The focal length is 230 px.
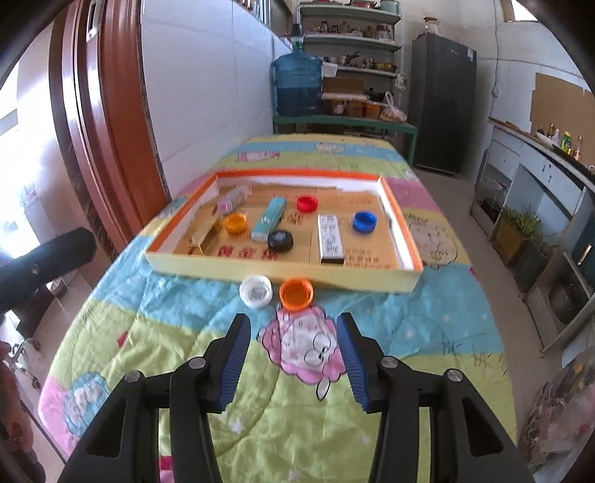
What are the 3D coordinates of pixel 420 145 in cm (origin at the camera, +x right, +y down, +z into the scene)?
(122.1, -111.1, 177.3)

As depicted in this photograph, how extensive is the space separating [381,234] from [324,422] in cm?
23.2

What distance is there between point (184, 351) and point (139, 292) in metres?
0.108

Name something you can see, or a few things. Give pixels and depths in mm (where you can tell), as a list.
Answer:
- white cap [256, 292]: 216 mm
- shallow orange-rimmed cardboard tray [283, 273]: 215 mm
- blue water jug [298, 84]
- orange cap [296, 294]: 215 mm
- white box [329, 237]: 262 mm
- dark fridge [443, 104]: 1430 mm

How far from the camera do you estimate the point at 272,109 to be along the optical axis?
1.056 meters

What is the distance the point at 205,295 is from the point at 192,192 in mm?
277

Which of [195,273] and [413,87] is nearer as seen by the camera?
[195,273]

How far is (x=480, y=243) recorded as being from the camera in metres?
1.088

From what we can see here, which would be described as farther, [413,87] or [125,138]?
[413,87]

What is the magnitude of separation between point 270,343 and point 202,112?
0.550 m

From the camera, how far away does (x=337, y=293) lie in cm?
21.8

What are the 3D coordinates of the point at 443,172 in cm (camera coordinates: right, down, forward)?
(158.6, -93.0, 193.1)

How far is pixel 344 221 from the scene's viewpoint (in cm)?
30.3

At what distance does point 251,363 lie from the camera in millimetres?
170

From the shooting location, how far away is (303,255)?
26.1 cm

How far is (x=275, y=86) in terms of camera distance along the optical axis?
101.9 centimetres

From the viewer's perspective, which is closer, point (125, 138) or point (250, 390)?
point (250, 390)

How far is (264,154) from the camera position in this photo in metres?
0.559
